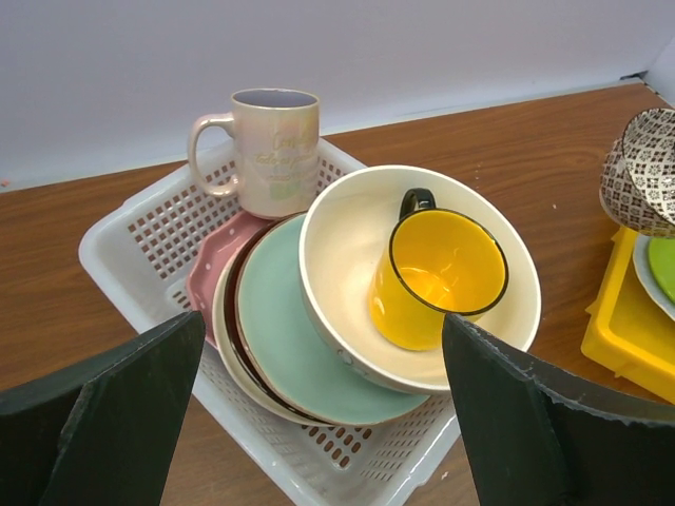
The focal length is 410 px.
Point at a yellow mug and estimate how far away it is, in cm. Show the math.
Pixel: (441, 266)
Edge pixels: (414, 349), (465, 216)
Apparent size = sqrt((465 - 414)**2 + (349 - 216)**2) = 142 px
Actual size ~ 11.0 cm
Depth = focal length * actual size / apparent size = 410 * 11.0 / 142 = 31.8 cm
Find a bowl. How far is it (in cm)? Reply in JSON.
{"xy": [350, 221], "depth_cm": 34.4}
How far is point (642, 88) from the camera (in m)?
0.75
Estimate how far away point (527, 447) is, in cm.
8.2
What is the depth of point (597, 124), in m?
0.67
